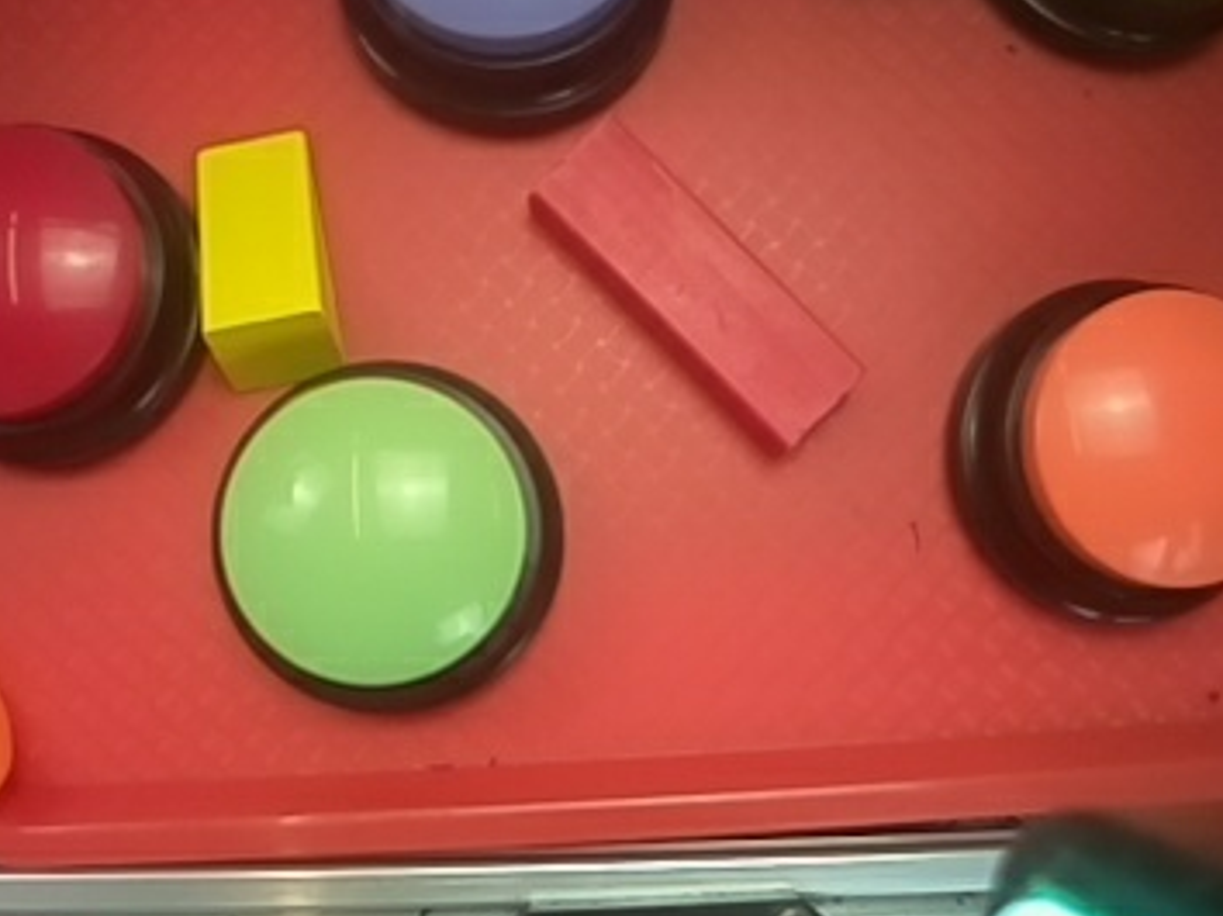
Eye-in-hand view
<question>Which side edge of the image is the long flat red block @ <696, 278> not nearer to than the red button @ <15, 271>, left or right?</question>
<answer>Left.</answer>
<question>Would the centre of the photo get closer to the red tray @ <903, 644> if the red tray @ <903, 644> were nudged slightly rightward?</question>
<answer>No.</answer>
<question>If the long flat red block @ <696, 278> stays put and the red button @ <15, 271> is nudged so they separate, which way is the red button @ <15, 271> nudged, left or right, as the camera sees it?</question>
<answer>Left.</answer>
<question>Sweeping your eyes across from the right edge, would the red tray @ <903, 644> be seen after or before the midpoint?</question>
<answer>Before.</answer>
